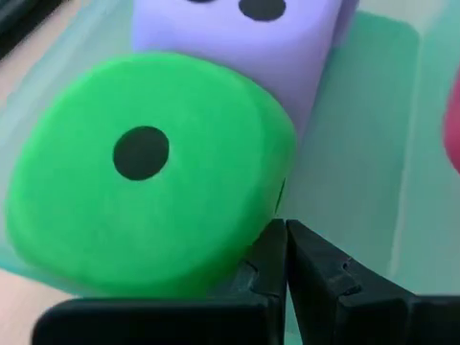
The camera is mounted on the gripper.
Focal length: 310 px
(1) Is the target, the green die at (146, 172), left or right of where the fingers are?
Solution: Left.
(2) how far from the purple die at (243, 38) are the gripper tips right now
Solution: 7.2 centimetres.
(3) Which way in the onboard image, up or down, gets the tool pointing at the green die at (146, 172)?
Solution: Up.
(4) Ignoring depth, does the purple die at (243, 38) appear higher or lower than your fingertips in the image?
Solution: Higher.
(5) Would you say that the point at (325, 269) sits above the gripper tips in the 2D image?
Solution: No.
